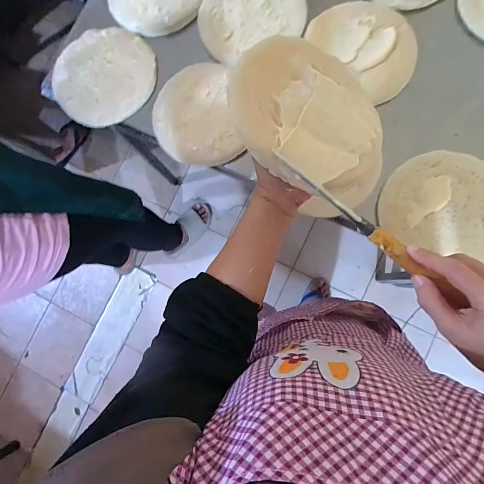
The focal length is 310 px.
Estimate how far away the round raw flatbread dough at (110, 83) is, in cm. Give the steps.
Opposite edges: (51, 77), (156, 77)
Real size ≈ 20.4 cm
Apparent size = 156 − 51 = 105 px
Distance = focal length × real size / apparent size = 310 × 20.4 / 105 = 60.2 cm
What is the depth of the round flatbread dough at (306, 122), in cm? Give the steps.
Opposite edges: (304, 39), (306, 191)
Real size ≈ 17.7 cm
Apparent size = √((306 − 304)² + (191 − 39)²) = 152 px
Distance = focal length × real size / apparent size = 310 × 17.7 / 152 = 36.1 cm
